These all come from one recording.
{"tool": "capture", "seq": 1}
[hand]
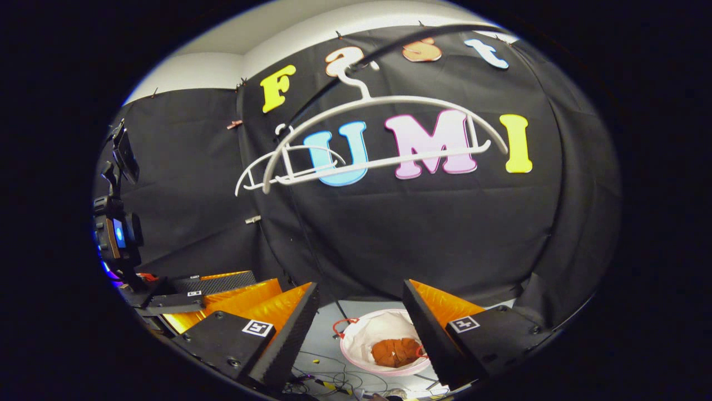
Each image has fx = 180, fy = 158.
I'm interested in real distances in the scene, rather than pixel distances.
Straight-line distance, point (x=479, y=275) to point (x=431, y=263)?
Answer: 221 mm
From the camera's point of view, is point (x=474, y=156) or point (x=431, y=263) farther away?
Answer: Point (x=431, y=263)
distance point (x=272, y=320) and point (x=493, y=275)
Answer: 752 mm
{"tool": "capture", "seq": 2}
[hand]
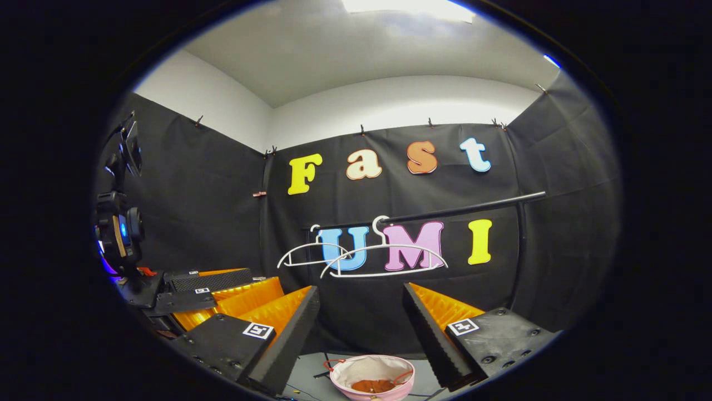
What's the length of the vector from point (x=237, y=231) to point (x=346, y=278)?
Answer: 692 mm
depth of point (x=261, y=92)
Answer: 1402 mm
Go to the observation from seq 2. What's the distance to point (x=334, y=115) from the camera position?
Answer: 1283 mm
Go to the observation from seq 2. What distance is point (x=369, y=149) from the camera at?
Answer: 1013 mm
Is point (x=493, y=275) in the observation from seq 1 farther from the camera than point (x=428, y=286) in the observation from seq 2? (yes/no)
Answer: No
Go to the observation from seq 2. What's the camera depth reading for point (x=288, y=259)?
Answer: 940 mm
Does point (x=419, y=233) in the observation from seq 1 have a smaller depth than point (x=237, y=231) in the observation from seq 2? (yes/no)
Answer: Yes
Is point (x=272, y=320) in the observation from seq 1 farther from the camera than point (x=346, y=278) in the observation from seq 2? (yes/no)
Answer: No
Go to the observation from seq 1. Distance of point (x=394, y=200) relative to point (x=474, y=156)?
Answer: 302 mm
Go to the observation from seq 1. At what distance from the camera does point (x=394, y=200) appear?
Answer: 545 mm
